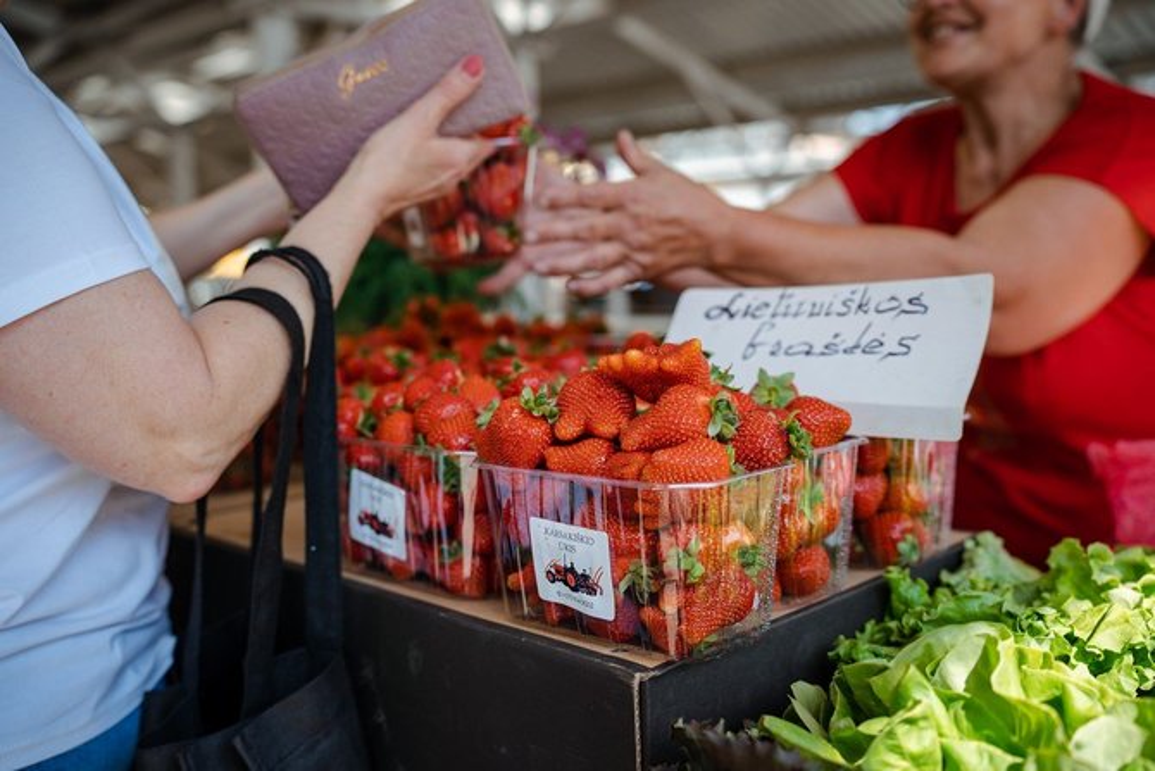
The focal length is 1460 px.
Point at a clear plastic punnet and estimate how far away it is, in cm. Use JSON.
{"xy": [636, 556], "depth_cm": 74.2}
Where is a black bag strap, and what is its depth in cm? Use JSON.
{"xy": [268, 521], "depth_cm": 84.7}
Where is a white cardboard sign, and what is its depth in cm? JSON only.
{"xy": [855, 344], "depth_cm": 95.3}
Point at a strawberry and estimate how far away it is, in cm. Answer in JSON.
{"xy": [681, 419], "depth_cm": 75.1}
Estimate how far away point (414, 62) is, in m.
1.000
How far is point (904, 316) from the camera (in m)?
0.941
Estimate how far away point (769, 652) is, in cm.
80.9
